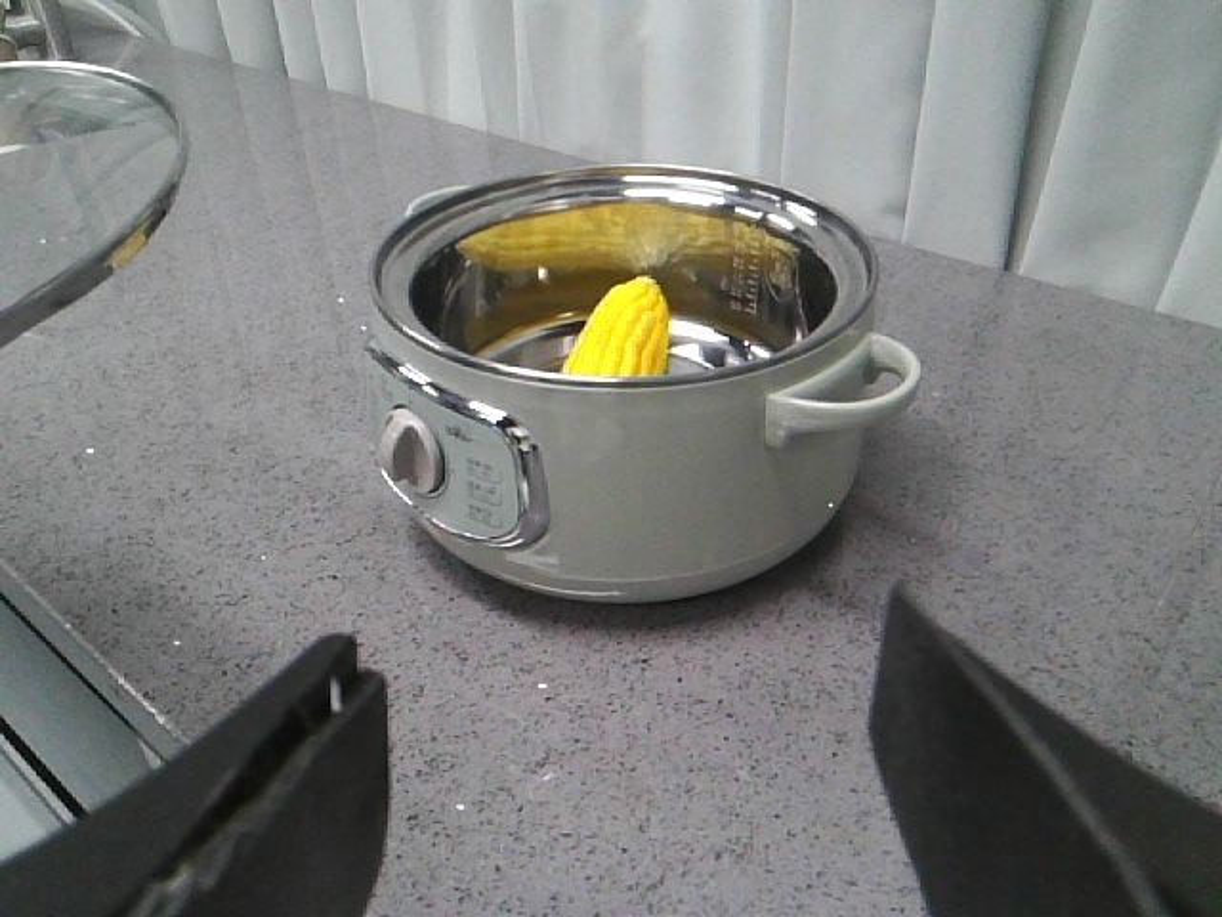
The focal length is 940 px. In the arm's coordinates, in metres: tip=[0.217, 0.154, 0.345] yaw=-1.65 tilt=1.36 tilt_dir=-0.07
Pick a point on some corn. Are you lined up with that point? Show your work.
Corn: pixel (621, 327)
Where the gripper would land if lowered straight down: below the image
Offset right in the image ≈ -0.001 m
Offset up in the image ≈ 0.353 m
Image right, in the arm's axes = (cos(yaw), sin(yaw)) = (cos(-1.65), sin(-1.65)) = (-0.079, -0.997)
Image up, in the arm's axes = (-sin(yaw), cos(yaw)) = (0.997, -0.079)
Move = offset right * image right + offset up * image up = -0.001 * (-0.079, -0.997) + 0.353 * (0.997, -0.079) = (0.352, -0.027) m
Goal = tip + move = (0.217, 0.154) + (0.352, -0.027) = (0.569, 0.127) m
Length of the move = sqrt(0.352^2 + (-0.027)^2) = 0.353 m
Lined up (within 0.02 m)? 0.353 >= 0.02, so no
